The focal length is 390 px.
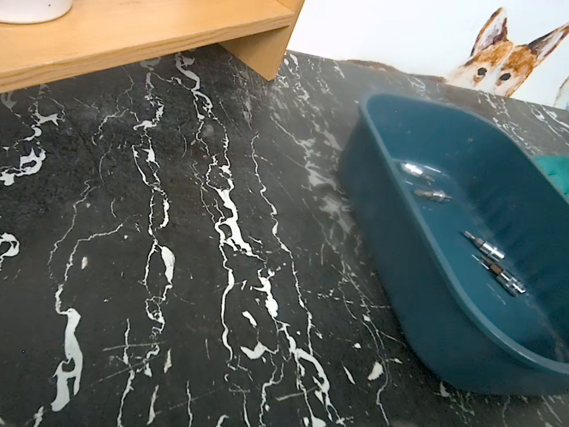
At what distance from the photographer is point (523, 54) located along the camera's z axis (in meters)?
0.69

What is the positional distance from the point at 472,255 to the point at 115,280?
304mm

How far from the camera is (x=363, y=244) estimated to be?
1.099 feet

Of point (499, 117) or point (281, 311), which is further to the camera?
point (499, 117)

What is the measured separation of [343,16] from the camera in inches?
22.16

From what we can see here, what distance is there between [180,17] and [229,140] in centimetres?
10.5

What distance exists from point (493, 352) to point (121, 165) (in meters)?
0.27

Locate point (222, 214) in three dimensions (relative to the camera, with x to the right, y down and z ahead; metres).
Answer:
(-0.049, 0.001, 0.293)

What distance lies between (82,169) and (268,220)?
148mm

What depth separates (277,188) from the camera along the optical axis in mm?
340

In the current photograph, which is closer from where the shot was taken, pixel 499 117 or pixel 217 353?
pixel 217 353

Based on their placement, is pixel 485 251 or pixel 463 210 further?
pixel 463 210

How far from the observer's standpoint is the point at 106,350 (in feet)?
0.64

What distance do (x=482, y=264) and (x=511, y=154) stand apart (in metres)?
0.10

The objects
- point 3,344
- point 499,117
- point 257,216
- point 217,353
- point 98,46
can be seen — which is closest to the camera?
point 3,344

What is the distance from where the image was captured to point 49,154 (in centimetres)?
26.3

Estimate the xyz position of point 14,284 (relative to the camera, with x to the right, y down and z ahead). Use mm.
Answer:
(-154, 38, 193)

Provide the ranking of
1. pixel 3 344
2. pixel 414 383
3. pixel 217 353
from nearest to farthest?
pixel 3 344
pixel 217 353
pixel 414 383

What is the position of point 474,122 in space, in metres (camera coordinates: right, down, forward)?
(0.175, -0.081, 0.419)

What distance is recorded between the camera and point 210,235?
275 millimetres

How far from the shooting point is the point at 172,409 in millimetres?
190

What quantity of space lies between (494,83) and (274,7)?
459mm

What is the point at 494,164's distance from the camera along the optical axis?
413 mm
